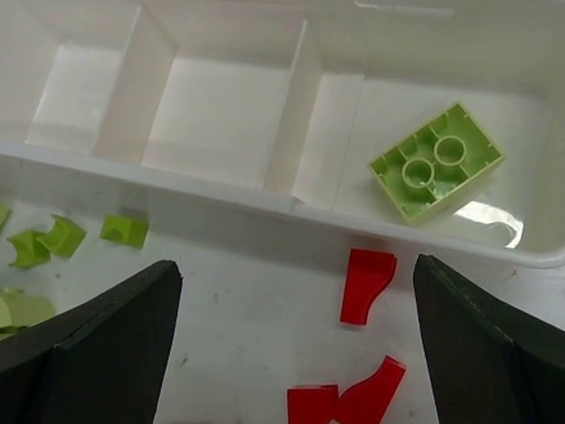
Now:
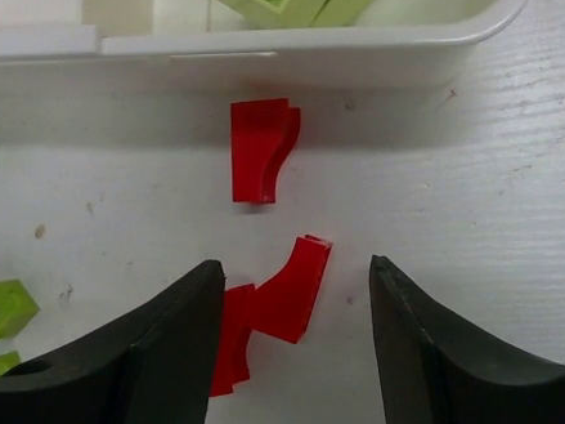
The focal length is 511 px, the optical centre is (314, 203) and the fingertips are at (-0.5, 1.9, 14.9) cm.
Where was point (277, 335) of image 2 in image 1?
out of view
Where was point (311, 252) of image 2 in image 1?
[391, 372]
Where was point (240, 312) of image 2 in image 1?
[322, 406]
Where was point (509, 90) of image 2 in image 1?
[556, 280]
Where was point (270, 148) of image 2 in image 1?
[376, 287]
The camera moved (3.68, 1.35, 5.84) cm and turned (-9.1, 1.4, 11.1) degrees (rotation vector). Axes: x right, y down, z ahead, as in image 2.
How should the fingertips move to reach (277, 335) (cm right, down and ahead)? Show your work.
Same point in image 1: out of view, so can't triangulate
Estimated depth ≈ 15.9 cm
Right of the camera = (x - centre x) · depth / focal length = (277 - 314) · 15.9 / 511 = -1.2 cm
Down from the camera = (y - centre y) · depth / focal length = (335 - 203) · 15.9 / 511 = 4.1 cm
Offset = (right, down, depth) - fingertips = (-1.2, 4.1, 15.9) - (-0.5, 1.9, 14.9) = (-0.7, 2.2, 1.0) cm
Is that point where the fingertips would close? no
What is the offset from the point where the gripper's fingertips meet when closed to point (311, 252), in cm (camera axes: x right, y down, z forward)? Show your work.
Same point in image 1: (391, 372)
Lens distortion: small
Corrected for the turn = (391, 372) rotated by (9.1, -1.4, -11.1) degrees = (398, 270)
Shift in x = 398 - 311 = 87 px
Pixels from centre = 398 - 314 = 84 px
Depth = (focal length · move right - pixels from centre · move ahead) / shift = (511 · 3.68 - 84 · 5.84) / 87 = (1880.48 - 490.56) / 87 = 1389.92 / 87 = 16.0 cm
Right of the camera = (x - centre x) · depth / focal length = (311 - 314) · 16.0 / 511 = -0.1 cm
Down from the camera = (y - centre y) · depth / focal length = (252 - 203) · 16.0 / 511 = 1.5 cm
Offset = (right, down, depth) - fingertips = (-0.1, 1.5, 16.0) - (-0.5, 1.9, 14.9) = (0.4, -0.4, 1.1) cm
Is that point where the fingertips would close? maybe
